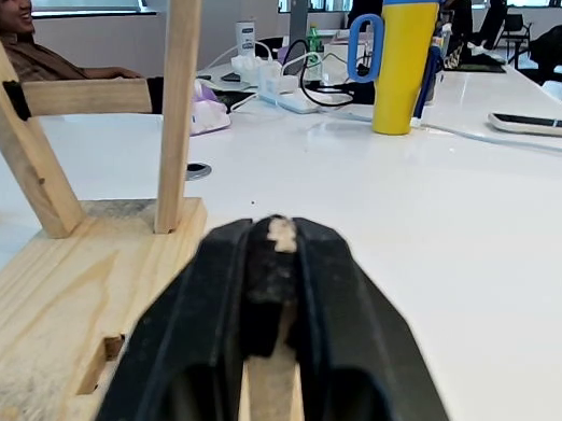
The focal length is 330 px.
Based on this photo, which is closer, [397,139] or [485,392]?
[485,392]

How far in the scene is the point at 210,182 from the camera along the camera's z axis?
377 mm

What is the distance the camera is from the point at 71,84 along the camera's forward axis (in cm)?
21.1

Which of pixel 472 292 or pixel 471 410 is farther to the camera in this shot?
pixel 472 292

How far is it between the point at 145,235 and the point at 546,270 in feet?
0.981

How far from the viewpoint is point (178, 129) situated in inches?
8.79

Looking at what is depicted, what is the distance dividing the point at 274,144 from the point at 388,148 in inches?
6.31

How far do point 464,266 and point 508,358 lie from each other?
7.8cm

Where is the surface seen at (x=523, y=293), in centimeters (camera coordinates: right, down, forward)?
(16.6, 5.7, 23.3)

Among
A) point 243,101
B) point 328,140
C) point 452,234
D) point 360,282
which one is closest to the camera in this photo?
point 360,282

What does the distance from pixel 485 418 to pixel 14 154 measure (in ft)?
1.043

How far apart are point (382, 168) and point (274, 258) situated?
0.364 meters

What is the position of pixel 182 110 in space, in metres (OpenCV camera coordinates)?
(-0.067, -0.068, 0.219)

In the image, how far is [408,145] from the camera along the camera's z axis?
0.473 metres

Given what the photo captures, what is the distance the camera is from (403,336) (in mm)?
61

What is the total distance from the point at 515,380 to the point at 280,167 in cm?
30.4

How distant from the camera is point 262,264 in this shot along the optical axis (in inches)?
2.90

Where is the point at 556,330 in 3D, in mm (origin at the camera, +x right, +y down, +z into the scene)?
(167, 73, 206)

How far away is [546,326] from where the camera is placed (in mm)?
209

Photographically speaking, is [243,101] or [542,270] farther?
[243,101]

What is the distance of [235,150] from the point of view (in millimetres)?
463

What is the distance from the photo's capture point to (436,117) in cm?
57.5

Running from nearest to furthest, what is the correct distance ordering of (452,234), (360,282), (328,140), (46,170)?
(360,282) → (46,170) → (452,234) → (328,140)
